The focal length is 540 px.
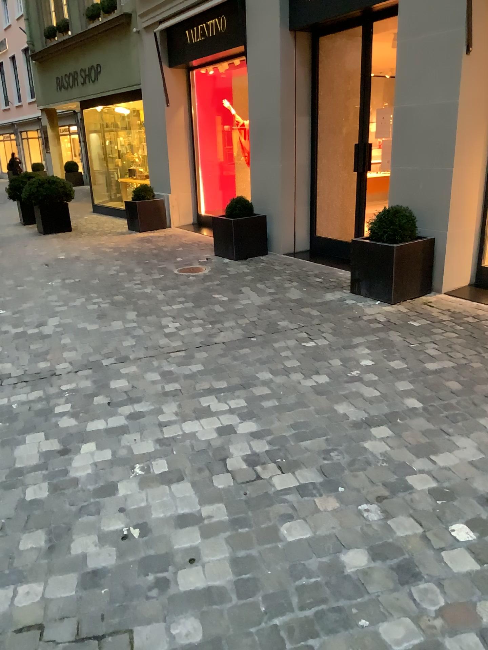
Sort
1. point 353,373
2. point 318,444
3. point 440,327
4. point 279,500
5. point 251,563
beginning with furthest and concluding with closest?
point 440,327 → point 353,373 → point 318,444 → point 279,500 → point 251,563

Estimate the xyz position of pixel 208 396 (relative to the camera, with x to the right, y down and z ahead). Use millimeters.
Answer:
(-194, 441, 3031)

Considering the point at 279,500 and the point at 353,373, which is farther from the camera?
the point at 353,373

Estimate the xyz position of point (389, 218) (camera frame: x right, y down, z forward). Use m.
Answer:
(1.28, -0.87, 4.72)

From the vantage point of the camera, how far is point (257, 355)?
3.60 m

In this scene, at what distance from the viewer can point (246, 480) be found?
7.36 ft

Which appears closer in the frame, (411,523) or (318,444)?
(411,523)

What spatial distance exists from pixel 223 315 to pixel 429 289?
1.88m

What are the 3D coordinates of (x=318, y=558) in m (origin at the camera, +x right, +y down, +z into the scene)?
(0.25, 0.80, 1.79)

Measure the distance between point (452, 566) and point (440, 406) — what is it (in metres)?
1.14

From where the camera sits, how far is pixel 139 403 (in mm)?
2975

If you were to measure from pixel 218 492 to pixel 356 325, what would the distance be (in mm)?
2257

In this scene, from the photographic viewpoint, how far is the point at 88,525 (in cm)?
201

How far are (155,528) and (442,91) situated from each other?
4.07m

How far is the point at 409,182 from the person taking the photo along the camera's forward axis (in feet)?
15.8

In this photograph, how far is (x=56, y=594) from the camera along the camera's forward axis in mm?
1711

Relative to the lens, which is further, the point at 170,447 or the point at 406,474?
the point at 170,447

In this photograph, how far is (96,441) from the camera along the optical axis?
2594mm

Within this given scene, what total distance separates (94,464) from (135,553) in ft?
2.09

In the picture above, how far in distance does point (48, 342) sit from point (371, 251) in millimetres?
2761

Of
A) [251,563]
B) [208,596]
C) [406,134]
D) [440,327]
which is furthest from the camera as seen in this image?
[406,134]

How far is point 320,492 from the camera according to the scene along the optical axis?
2133 millimetres

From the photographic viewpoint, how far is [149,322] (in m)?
4.38
